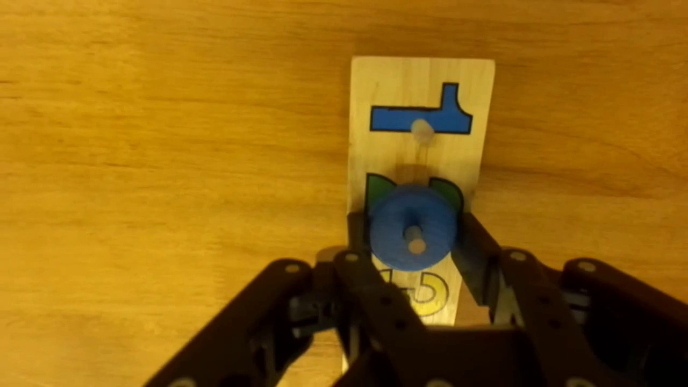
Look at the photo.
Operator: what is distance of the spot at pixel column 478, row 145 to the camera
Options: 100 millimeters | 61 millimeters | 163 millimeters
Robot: 163 millimeters
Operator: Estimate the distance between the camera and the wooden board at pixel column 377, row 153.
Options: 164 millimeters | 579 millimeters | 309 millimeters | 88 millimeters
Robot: 164 millimeters
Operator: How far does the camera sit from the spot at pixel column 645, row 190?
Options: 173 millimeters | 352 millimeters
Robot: 173 millimeters
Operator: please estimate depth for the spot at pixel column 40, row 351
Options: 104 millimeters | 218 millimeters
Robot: 218 millimeters
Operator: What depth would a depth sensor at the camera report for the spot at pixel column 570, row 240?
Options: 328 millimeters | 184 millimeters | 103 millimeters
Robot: 184 millimeters
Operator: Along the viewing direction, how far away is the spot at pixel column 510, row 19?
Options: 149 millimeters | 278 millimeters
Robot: 149 millimeters
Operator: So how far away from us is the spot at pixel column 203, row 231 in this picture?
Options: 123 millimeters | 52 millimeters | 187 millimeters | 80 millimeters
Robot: 187 millimeters
